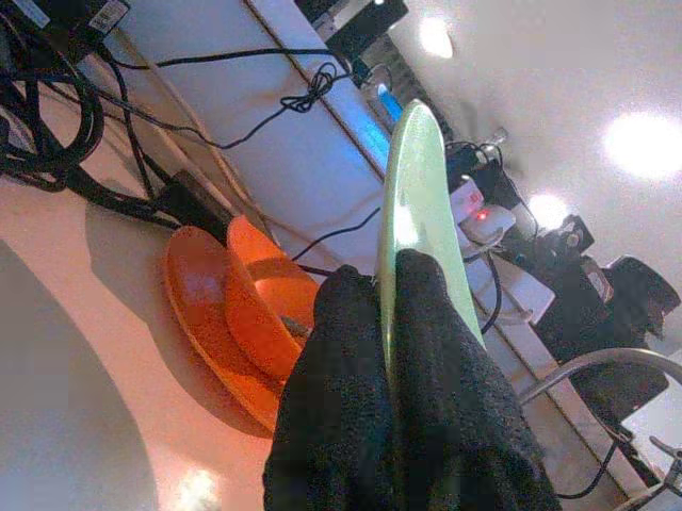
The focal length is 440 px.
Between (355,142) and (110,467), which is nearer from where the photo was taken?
(110,467)

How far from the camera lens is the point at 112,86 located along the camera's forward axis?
1.378 feet

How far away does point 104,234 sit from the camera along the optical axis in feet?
1.010

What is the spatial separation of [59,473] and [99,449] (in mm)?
22

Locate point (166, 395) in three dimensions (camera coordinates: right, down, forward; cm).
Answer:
(-10.4, 7.9, 25.1)

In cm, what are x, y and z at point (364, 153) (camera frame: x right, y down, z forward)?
(2.2, -12.0, 49.4)

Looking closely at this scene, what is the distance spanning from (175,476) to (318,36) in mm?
405

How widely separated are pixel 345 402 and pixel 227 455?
23.5 cm

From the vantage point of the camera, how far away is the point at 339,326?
0.071 m

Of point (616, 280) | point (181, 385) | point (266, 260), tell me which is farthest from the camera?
point (616, 280)

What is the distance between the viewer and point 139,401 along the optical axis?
231 millimetres

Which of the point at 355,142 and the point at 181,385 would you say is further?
the point at 355,142

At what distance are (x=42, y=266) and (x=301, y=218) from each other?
0.299m

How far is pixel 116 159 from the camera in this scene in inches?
15.48

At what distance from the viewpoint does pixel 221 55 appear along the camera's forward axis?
17.26 inches

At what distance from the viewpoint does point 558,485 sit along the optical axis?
658mm

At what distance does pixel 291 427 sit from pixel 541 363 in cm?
64.2

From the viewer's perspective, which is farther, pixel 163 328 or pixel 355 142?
pixel 355 142

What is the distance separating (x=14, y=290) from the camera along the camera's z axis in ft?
0.697

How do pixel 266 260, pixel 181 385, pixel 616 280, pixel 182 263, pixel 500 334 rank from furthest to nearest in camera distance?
1. pixel 616 280
2. pixel 500 334
3. pixel 266 260
4. pixel 182 263
5. pixel 181 385

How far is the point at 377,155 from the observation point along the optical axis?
49.2 centimetres

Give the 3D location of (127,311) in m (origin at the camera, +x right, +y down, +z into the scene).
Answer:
(-0.138, 0.033, 0.272)

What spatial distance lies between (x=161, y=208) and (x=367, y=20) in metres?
0.312
